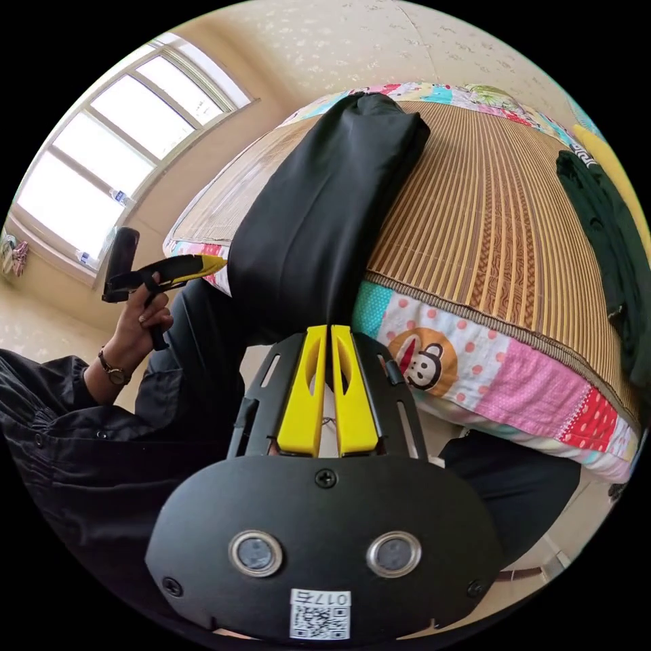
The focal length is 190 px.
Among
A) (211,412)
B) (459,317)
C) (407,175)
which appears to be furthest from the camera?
(211,412)

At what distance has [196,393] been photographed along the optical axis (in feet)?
0.911

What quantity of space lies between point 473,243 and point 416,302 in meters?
0.093

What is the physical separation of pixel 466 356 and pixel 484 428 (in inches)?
3.64

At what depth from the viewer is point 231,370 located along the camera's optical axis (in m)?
0.363

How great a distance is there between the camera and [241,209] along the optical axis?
13.46 inches

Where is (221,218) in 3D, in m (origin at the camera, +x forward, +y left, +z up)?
(0.376, 0.258, 0.281)

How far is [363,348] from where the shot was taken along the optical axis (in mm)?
99

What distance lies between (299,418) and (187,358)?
0.334 meters

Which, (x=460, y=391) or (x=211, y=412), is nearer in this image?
(x=460, y=391)

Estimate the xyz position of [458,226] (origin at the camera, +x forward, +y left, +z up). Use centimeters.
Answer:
(15.3, -14.1, 11.3)

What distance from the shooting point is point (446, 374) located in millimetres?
136

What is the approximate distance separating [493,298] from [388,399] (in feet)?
0.438

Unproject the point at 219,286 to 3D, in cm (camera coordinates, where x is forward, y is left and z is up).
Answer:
(33.1, 20.9, 9.0)

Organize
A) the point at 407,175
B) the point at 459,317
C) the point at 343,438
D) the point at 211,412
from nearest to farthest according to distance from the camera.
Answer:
the point at 343,438 → the point at 459,317 → the point at 407,175 → the point at 211,412

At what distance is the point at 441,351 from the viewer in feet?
0.447

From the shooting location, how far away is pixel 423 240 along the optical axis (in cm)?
16.2

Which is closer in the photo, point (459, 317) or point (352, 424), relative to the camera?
point (352, 424)

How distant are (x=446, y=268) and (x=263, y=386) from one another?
0.173 meters

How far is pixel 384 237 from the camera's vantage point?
6.98 inches

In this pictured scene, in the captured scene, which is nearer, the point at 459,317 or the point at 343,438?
the point at 343,438

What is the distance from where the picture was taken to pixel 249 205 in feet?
1.088

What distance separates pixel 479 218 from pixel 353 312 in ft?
0.593
